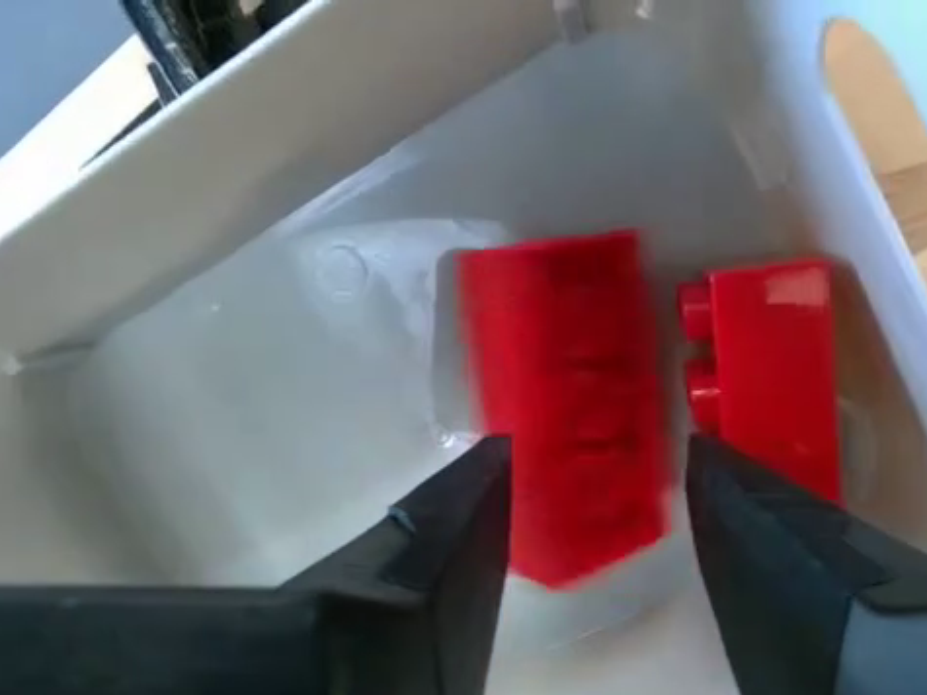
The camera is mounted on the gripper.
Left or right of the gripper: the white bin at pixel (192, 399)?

Compared with the jaws, the white bin is off to the left.

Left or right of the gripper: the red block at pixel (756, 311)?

Compared with the jaws, the red block at pixel (756, 311) is off to the right.

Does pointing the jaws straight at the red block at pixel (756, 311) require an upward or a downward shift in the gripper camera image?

In image space, the end effector points at the red block at pixel (756, 311) after moving up.

